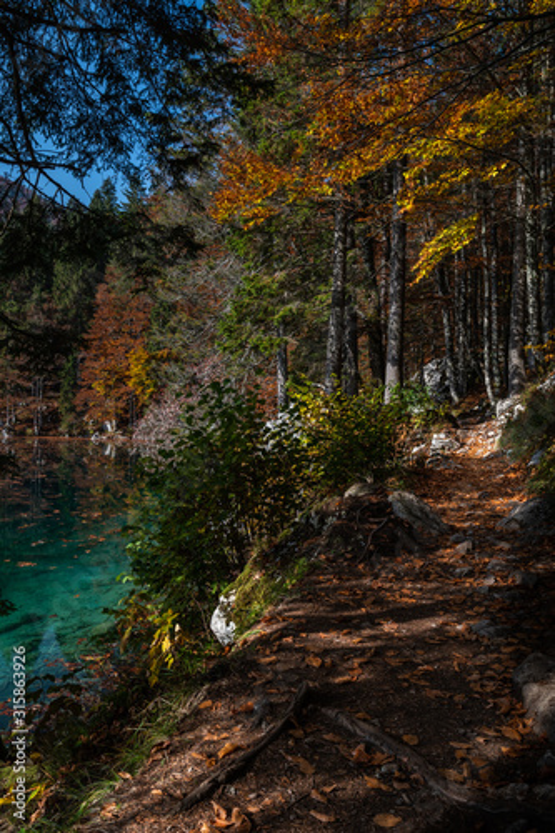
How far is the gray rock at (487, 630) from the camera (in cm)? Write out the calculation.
Edge pixels: (472, 624), (503, 634)
Physical size ≈ 21.3 cm
Apparent size = √((503 − 472)² + (634 − 624)²) = 33 px
Focal length ≈ 450 px
Depth = focal length × physical size / apparent size = 450 × 21.3 / 33 = 290.5 cm
